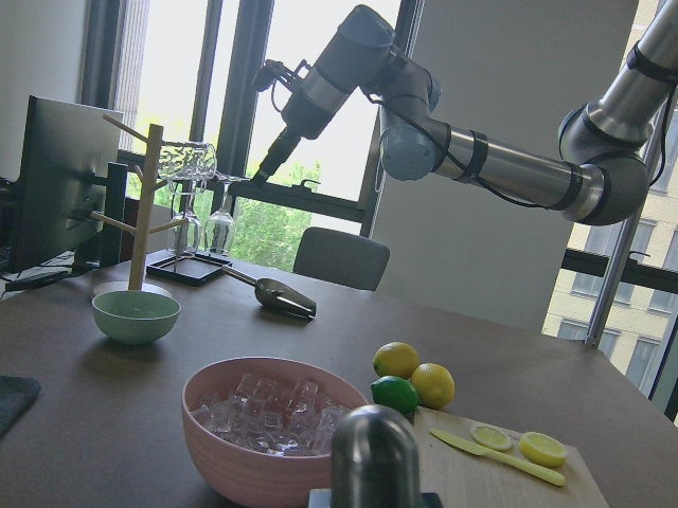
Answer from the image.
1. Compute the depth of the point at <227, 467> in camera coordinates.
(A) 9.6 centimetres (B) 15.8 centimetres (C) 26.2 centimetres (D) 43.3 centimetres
D
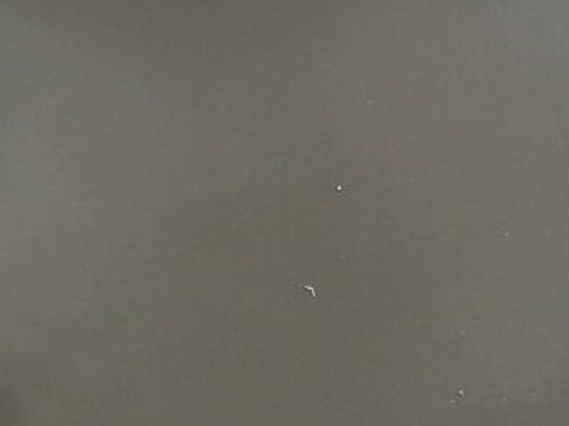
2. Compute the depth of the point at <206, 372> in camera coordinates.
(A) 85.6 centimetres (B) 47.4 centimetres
B
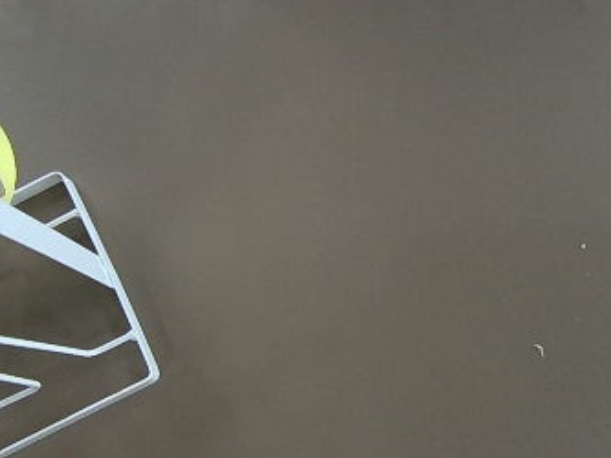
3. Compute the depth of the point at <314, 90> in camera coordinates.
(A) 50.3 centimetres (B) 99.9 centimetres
A
